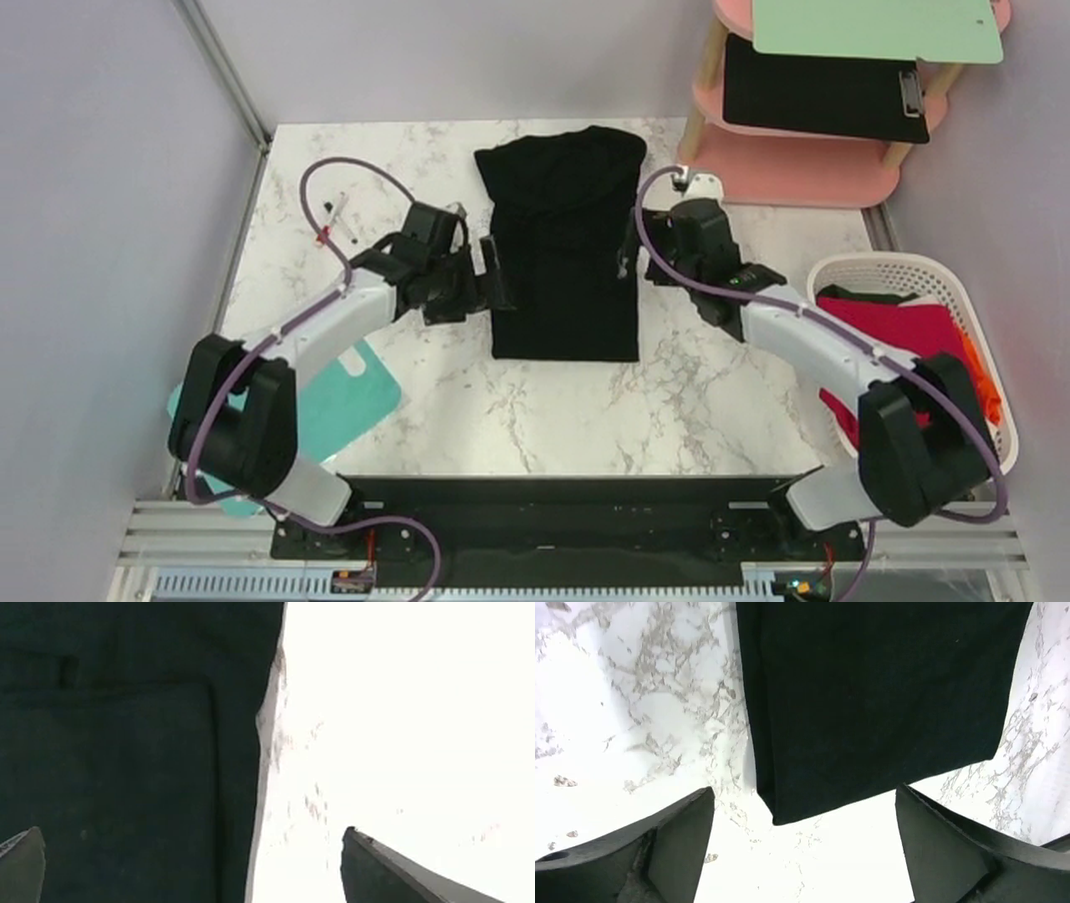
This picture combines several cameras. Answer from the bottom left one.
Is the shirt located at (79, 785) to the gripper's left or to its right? Left.
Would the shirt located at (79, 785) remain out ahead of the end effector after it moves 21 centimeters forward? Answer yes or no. No.
